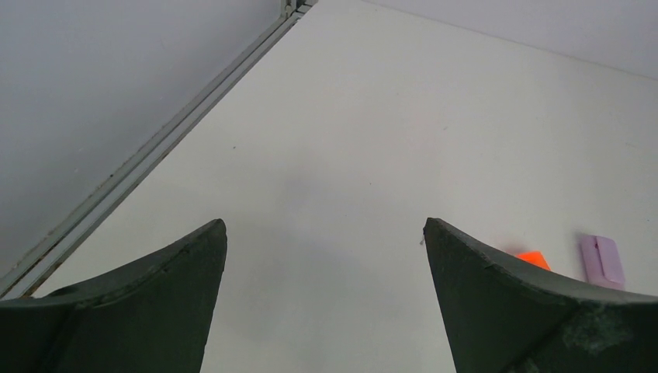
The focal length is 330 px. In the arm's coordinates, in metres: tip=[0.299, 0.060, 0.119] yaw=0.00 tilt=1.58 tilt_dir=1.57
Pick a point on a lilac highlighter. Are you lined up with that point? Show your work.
Lilac highlighter: at (604, 270)
Where the gripper would land if lowered vertically: (310, 315)
Offset right in the image ≈ 0.238 m
Offset up in the image ≈ 0.040 m
Image right, in the arm's axes = (cos(yaw), sin(yaw)) = (cos(0.00), sin(0.00)) = (1.000, 0.000)
Image up, in the arm's axes = (-sin(yaw), cos(yaw)) = (0.000, 1.000)
Move = offset right × image right + offset up × image up = 0.238 × (1.000, 0.000) + 0.040 × (0.000, 1.000) = (0.238, 0.040) m
Target = tip + move = (0.299, 0.060) + (0.238, 0.040) = (0.537, 0.100) m
Length of the move = √(0.238² + 0.040²) = 0.241 m
Lined up (within 0.02 m)? 0.241 ≥ 0.02, so no
